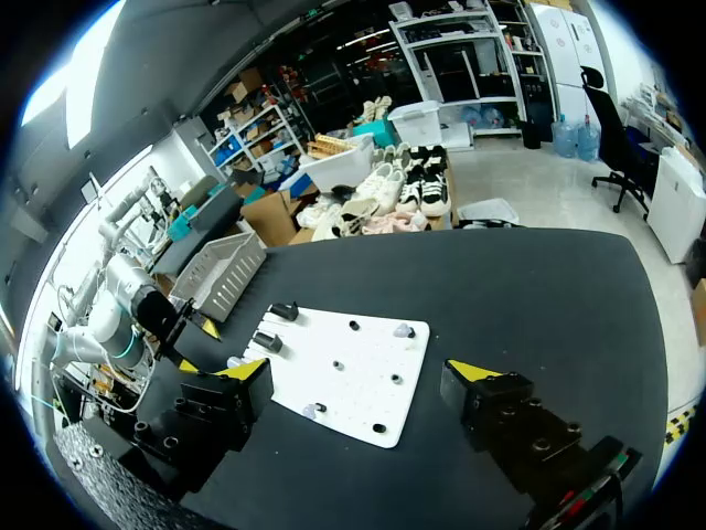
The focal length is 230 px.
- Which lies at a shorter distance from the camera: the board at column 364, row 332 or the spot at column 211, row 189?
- the board at column 364, row 332
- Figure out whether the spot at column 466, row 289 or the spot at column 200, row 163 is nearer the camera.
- the spot at column 466, row 289
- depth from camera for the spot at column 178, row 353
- roughly 11.4 inches
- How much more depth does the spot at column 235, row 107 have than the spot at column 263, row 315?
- roughly 90.1 inches
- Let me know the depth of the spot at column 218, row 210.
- roughly 50.0 inches
